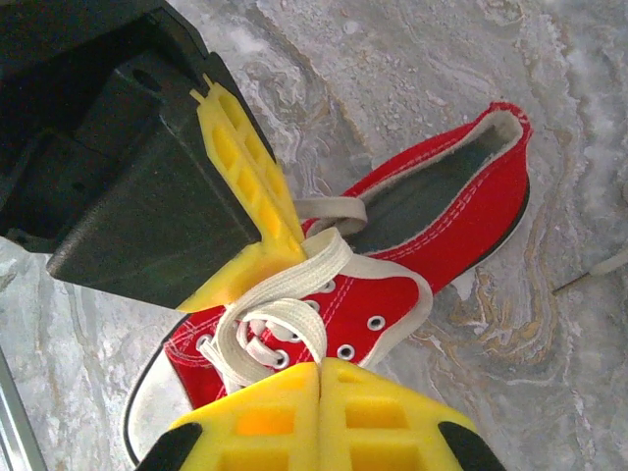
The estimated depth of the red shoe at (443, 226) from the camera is 15.4 centimetres.
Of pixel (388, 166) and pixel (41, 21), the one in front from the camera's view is pixel (41, 21).
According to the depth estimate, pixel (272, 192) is 11.8 centimetres from the camera.
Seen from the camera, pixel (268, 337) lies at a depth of 17.6 centimetres.
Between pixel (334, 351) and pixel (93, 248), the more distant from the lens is pixel (334, 351).
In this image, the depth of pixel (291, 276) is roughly 11.4 centimetres.
